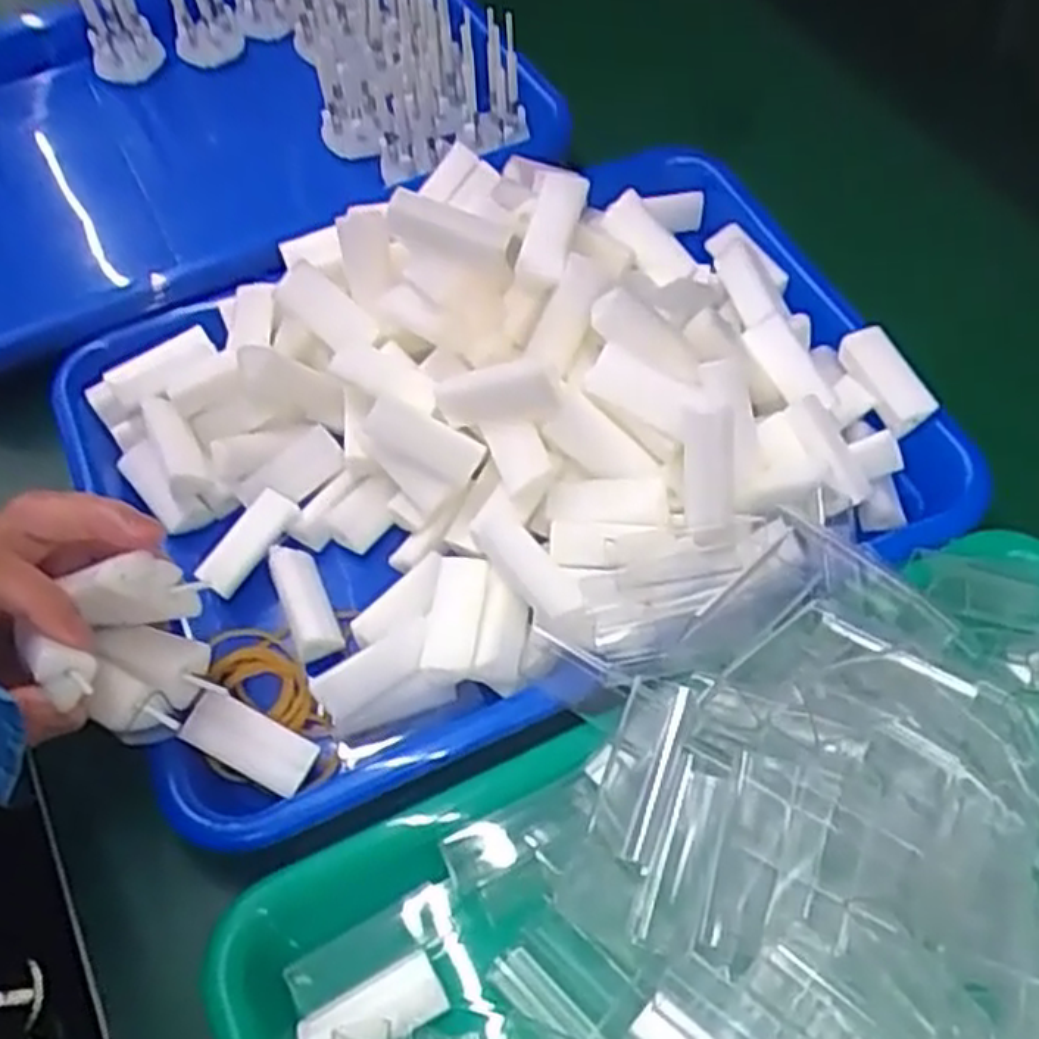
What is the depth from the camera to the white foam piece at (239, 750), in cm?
35.9
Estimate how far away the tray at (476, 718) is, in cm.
40.9
